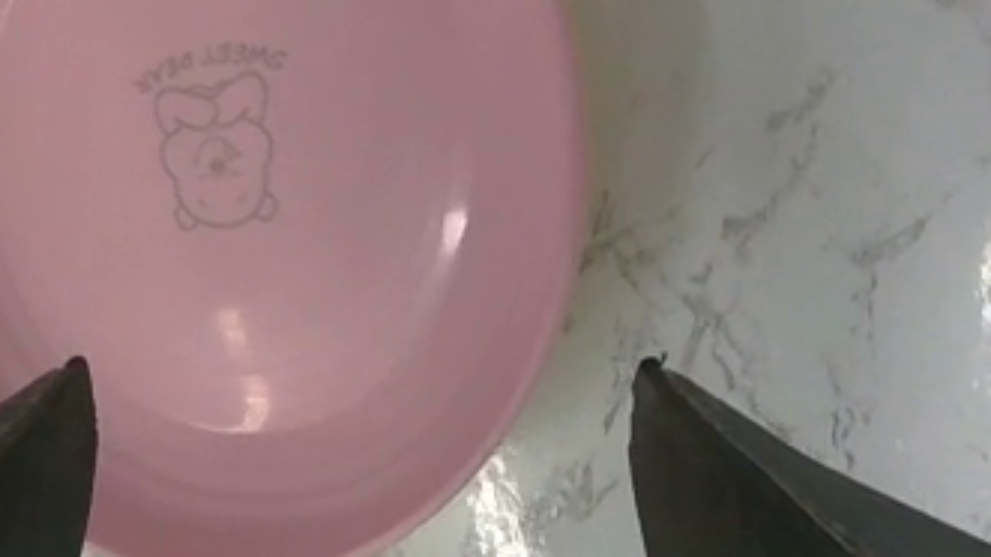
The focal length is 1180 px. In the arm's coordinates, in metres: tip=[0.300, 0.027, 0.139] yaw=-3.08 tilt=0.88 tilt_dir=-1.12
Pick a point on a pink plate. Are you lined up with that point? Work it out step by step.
Pink plate: pixel (223, 127)
Where the gripper would land if it went straight down: (557, 305)
Offset right in the image ~ -0.091 m
Offset up in the image ~ 0.037 m
Image right, in the arm's axes = (cos(yaw), sin(yaw)) = (cos(-3.08), sin(-3.08)) = (-0.998, -0.062)
Image up, in the arm's axes = (-sin(yaw), cos(yaw)) = (0.062, -0.998)
Move = offset right * image right + offset up * image up = -0.091 * (-0.998, -0.062) + 0.037 * (0.062, -0.998) = (0.093, -0.031) m
Goal = tip + move = (0.300, 0.027) + (0.093, -0.031) = (0.393, -0.004) m
Distance to move = sqrt(0.093**2 + (-0.031)**2) = 0.098 m
Lined up (within 0.02 m)? 0.098 >= 0.02, so no
